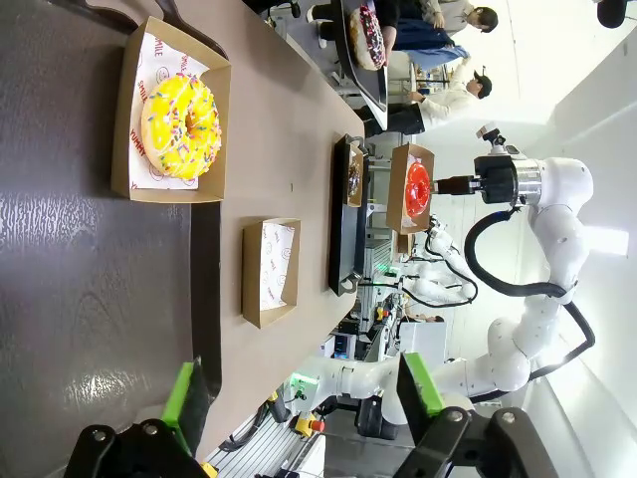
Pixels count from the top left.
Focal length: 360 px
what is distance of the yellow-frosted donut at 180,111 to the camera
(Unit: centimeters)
26.6 centimeters
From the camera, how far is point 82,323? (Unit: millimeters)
233 millimeters
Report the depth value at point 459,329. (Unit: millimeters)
4168 millimeters
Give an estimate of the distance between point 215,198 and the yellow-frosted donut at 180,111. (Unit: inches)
3.9 inches
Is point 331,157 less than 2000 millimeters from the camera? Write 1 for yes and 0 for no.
1
